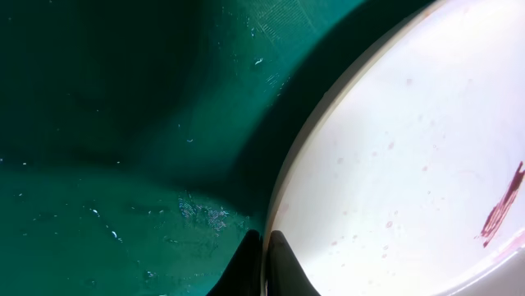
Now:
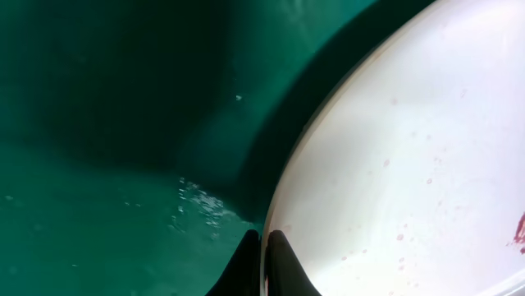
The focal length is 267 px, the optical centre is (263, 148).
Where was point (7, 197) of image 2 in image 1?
[96, 214]
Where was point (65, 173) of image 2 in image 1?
[150, 189]
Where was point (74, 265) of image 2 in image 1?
[148, 273]
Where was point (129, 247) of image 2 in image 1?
[200, 252]
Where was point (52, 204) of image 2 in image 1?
[136, 218]
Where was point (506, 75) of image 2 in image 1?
out of view
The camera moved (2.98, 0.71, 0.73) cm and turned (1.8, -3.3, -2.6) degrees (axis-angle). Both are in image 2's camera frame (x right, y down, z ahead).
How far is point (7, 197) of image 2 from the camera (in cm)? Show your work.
In image 1: (96, 214)
Lens distortion: small
With the camera's turn undone = (96, 214) rotated by (-1.8, 3.3, 2.6) degrees = (113, 213)
Disparity in x = 113 - 7 = 106 px
Pixels from centre = 113 - 263 = -150 px
Depth = (focal length * move right - pixels from centre * move ahead) / disparity = (267 * 2.98 - (-150) * 0.73) / 106 = (795.66 - (-109.5)) / 106 = 905.16 / 106 = 8.5 cm
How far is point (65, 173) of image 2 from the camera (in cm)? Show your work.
In image 1: (150, 189)
Lens distortion: small
With the camera's turn undone = (150, 189) rotated by (-1.8, 3.3, 2.6) degrees = (165, 192)
Disparity in x = 165 - 65 = 100 px
Pixels from centre = 165 - 263 = -98 px
Depth = (focal length * move right - pixels from centre * move ahead) / disparity = (267 * 2.98 - (-98) * 0.73) / 100 = (795.66 - (-71.54)) / 100 = 867.2 / 100 = 8.7 cm
